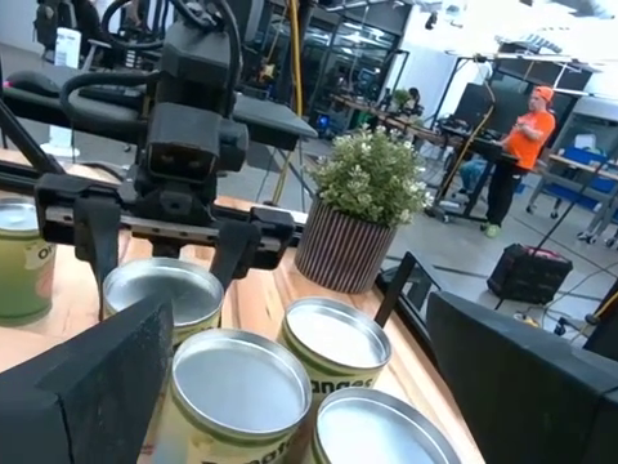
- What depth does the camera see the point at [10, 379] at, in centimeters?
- 6 centimeters.
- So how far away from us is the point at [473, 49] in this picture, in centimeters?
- 473 centimeters.
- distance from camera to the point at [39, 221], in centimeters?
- 27 centimeters.
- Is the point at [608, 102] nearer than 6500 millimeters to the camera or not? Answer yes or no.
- Yes.
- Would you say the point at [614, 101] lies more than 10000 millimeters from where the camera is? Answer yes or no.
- No.
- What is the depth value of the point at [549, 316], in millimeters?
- 3160 millimeters.
